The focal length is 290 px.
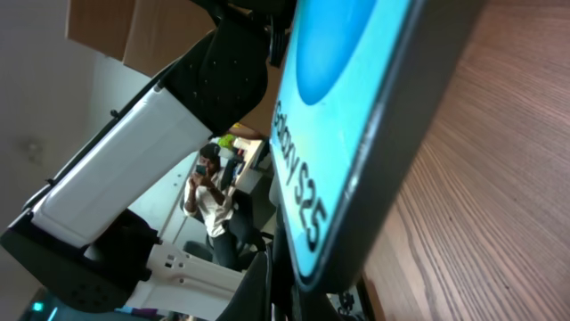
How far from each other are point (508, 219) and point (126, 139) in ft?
1.367

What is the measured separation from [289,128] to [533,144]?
0.407m

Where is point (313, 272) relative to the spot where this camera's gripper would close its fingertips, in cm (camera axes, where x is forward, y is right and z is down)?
(-5.0, 0.5, -1.7)

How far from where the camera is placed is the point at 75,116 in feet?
8.958

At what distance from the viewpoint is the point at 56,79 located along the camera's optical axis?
8.485 feet

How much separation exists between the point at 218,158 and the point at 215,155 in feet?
0.137

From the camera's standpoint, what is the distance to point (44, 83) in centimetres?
258.0

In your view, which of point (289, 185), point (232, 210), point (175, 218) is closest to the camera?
point (289, 185)

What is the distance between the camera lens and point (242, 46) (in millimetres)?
189

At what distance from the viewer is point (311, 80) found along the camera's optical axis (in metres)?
0.062

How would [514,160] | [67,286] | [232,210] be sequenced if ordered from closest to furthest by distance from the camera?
1. [67,286]
2. [514,160]
3. [232,210]

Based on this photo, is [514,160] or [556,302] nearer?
[556,302]

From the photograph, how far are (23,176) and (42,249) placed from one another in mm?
3482

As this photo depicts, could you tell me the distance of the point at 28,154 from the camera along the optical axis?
9.090 feet

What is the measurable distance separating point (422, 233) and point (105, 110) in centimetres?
306.2

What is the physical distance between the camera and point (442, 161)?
462mm

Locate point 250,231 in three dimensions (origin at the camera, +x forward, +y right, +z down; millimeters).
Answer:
(2411, -263, 596)

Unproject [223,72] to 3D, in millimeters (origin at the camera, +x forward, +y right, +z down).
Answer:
(195, -40, -59)

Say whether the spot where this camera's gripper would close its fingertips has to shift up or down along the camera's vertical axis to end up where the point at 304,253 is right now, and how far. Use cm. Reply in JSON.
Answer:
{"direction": "up", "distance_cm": 1.9}

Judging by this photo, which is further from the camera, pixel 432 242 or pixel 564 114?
pixel 432 242

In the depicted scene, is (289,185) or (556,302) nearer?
(289,185)

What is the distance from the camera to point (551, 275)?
287mm

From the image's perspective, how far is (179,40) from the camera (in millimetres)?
730

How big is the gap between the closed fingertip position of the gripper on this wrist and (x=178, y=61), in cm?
15.6

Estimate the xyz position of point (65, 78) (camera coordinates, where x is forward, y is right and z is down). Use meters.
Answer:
(2.592, -1.966, -0.742)

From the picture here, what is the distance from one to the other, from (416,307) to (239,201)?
217.0 cm

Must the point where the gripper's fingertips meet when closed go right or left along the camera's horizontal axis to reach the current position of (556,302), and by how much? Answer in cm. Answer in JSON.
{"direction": "right", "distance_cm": 26.4}
